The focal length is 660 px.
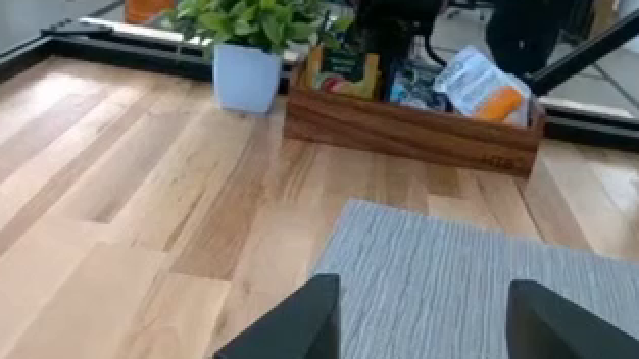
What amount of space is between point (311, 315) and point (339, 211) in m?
0.424

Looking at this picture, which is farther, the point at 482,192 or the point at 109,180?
the point at 482,192

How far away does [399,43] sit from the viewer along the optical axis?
0.654 m

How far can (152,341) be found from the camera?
0.352 m

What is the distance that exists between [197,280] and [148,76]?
1.276ft

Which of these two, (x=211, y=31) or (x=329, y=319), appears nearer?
(x=329, y=319)

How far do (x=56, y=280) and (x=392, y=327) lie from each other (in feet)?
0.643

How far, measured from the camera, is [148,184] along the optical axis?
0.514 metres

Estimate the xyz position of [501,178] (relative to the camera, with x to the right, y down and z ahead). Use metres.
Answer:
(0.172, -0.001, 0.614)

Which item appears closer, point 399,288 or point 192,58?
point 399,288

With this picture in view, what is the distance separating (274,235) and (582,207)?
0.956ft

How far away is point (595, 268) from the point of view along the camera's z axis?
47.9 cm

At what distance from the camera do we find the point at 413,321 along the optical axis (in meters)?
0.394

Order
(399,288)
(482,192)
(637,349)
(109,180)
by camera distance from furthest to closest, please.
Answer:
(482,192) > (109,180) > (399,288) > (637,349)

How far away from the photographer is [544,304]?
9.0 cm

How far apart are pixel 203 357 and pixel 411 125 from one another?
1.122ft

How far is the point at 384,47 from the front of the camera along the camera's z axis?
2.147 feet

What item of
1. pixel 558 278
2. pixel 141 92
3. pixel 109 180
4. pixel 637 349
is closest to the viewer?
pixel 637 349

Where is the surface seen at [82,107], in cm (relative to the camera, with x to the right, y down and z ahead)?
(-21.7, -6.7, 63.3)

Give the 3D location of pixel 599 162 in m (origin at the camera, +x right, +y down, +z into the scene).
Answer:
(0.304, -0.019, 0.694)

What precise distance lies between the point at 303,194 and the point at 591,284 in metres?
0.228

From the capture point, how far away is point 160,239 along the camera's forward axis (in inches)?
17.47

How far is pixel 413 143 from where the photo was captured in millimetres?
624
